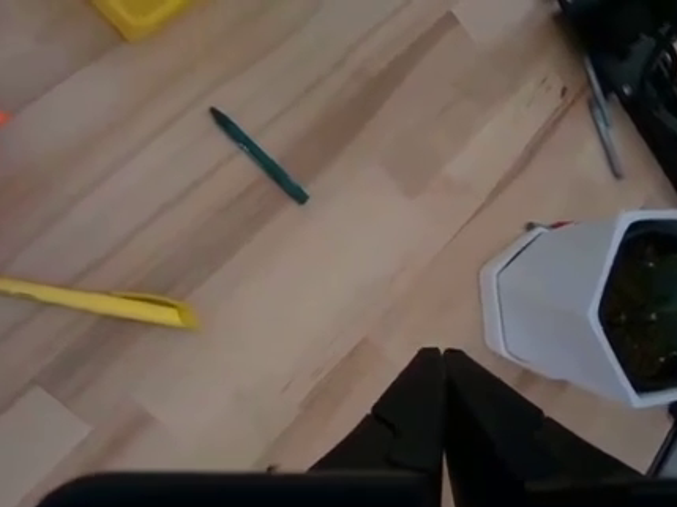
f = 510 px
remaining fingertip advance to the pencil at pixel (294,190):
273 mm.
distance, fingertips to the yellow pen at pixel (150,308):
265 mm.
the pencil at pixel (294,190) sideways distance from gripper:
Left 88 mm.
